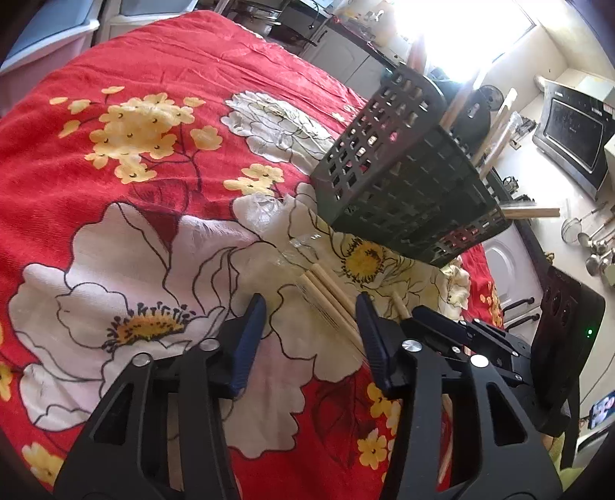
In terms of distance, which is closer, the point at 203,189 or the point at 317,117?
the point at 203,189

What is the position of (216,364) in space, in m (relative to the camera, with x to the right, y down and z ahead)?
(-0.031, 0.041, 0.071)

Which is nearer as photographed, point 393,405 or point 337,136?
point 393,405

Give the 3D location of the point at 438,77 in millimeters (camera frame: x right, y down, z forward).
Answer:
(1270, -1612, 1590)

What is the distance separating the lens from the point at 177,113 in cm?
13.2

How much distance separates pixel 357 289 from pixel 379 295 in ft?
0.076

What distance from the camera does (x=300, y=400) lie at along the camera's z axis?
9.7cm

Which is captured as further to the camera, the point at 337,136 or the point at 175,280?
the point at 337,136

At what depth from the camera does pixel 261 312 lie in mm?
104

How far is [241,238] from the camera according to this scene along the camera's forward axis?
11.6 centimetres

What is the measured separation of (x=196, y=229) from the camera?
0.320 feet

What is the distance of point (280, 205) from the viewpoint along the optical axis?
13.7cm

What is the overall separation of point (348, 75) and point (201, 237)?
1.930 metres

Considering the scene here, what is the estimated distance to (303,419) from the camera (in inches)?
3.62

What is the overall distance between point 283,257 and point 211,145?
0.094 m

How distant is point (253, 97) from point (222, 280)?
0.186 metres

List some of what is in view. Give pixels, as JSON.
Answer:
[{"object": "clear plastic wrapper", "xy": [296, 246]}, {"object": "oven", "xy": [573, 142]}]

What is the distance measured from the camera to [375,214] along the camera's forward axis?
0.159 m
